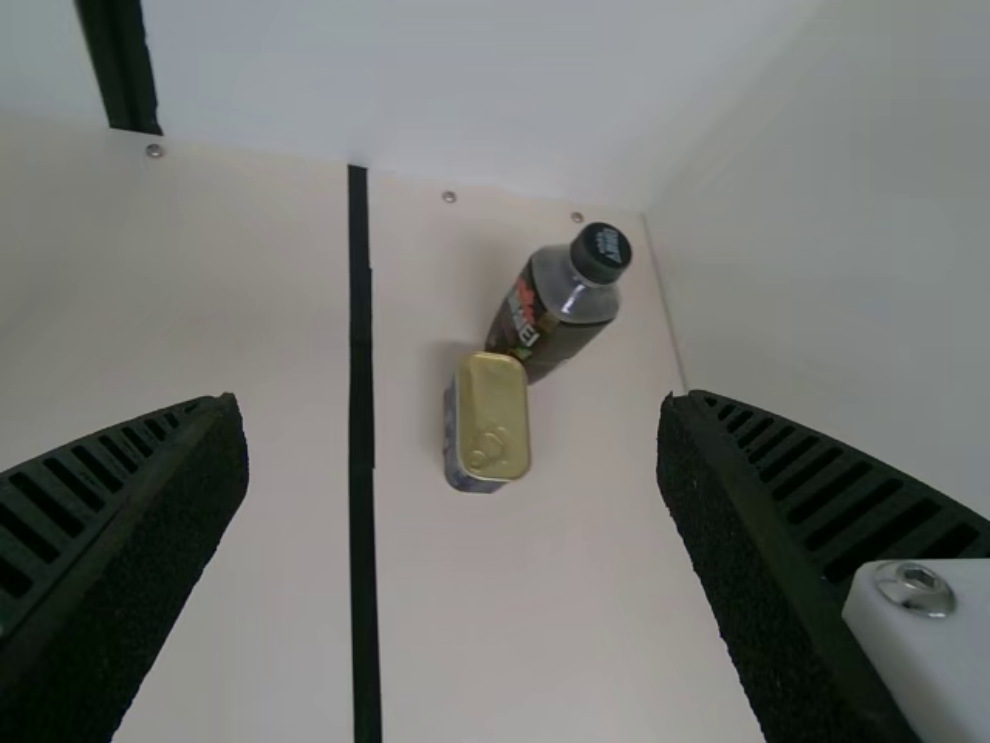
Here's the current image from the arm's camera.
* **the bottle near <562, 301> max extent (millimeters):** 125
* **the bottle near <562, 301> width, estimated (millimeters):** 71
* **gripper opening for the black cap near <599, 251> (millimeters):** 36
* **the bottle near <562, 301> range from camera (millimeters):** 420
